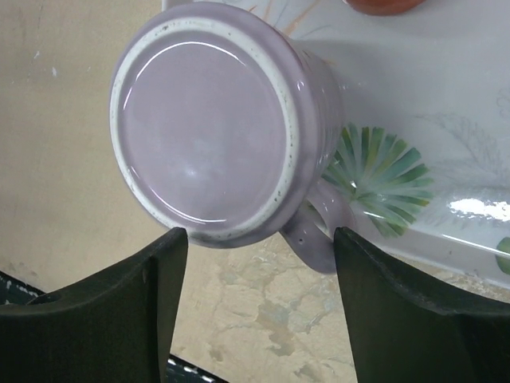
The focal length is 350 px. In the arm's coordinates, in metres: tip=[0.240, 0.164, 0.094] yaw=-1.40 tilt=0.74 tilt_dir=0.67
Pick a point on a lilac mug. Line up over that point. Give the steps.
Lilac mug: pixel (228, 113)
Where the gripper would land: (260, 232)
Offset right in the image ≈ -0.010 m
Offset up in the image ≈ 0.050 m
Image right, in the arm's axes = (cos(yaw), sin(yaw)) = (cos(-1.40), sin(-1.40)) = (0.170, -0.985)
Image up, in the arm's axes = (-sin(yaw), cos(yaw)) = (0.985, 0.170)
Move = offset right × image right + offset up × image up = -0.010 × (0.170, -0.985) + 0.050 × (0.985, 0.170) = (0.048, 0.018) m
Target = tip + move = (0.240, 0.164) + (0.048, 0.018) = (0.288, 0.182) m
Length of the move = √(0.048² + 0.018²) = 0.051 m
Already lined up (within 0.02 m)? 0.051 ≥ 0.02, so no
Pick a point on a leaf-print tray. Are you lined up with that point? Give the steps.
Leaf-print tray: pixel (462, 167)
Where the gripper would land: (260, 232)
Offset right in the image ≈ 0.082 m
Offset up in the image ≈ 0.021 m
Image right, in the arm's axes = (cos(yaw), sin(yaw)) = (cos(-1.40), sin(-1.40)) = (0.170, -0.985)
Image up, in the arm's axes = (-sin(yaw), cos(yaw)) = (0.985, 0.170)
Move = offset right × image right + offset up × image up = 0.082 × (0.170, -0.985) + 0.021 × (0.985, 0.170) = (0.035, -0.077) m
Target = tip + move = (0.240, 0.164) + (0.035, -0.077) = (0.275, 0.087) m
Length of the move = √(0.035² + (-0.077)²) = 0.085 m
Lined up (within 0.02 m)? 0.085 ≥ 0.02, so no
